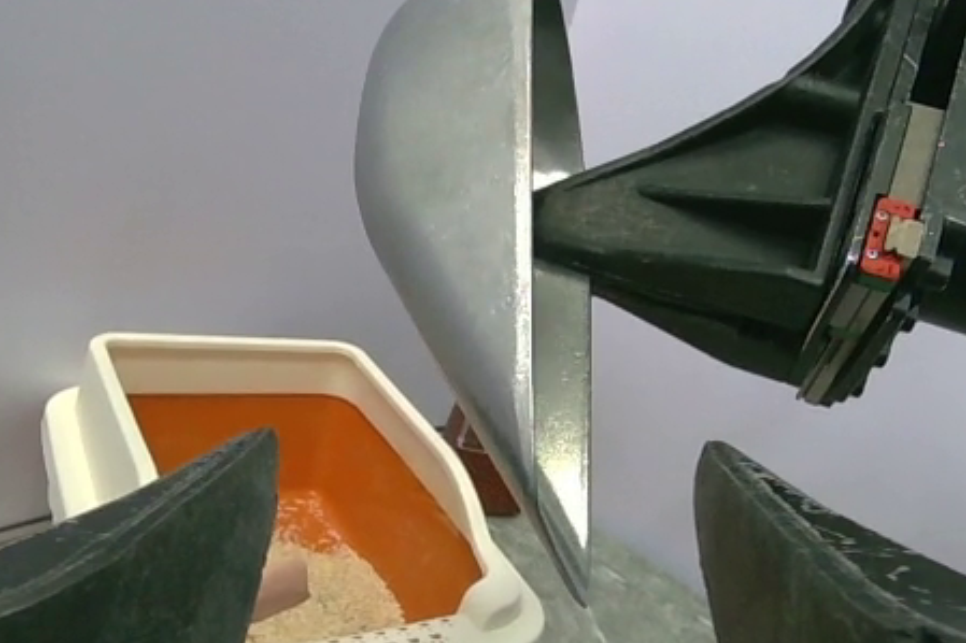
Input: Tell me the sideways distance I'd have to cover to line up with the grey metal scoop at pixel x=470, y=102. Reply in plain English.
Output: It comes to 0.3 centimeters to the left.
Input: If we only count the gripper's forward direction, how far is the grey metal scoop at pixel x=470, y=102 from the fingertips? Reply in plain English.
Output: I'd say 4.2 centimeters.
